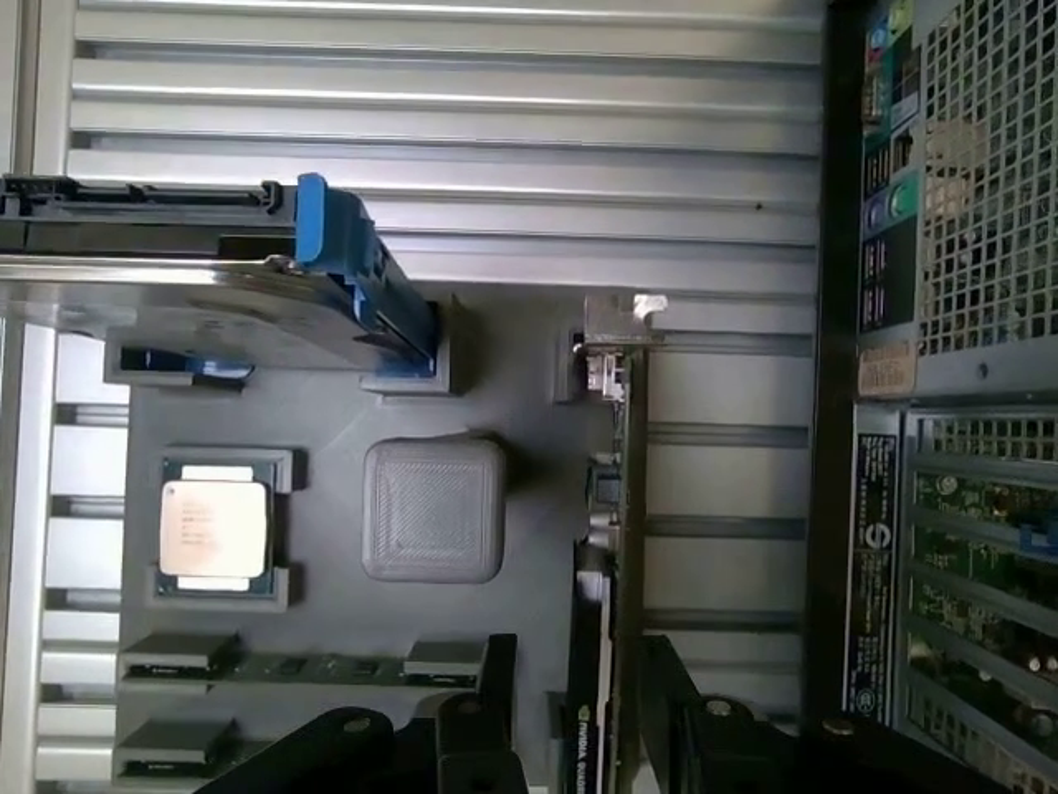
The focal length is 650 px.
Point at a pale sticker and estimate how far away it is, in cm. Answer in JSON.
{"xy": [886, 368], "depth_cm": 23.6}
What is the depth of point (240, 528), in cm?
25.3
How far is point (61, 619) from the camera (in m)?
0.28
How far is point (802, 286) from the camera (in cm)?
27.9
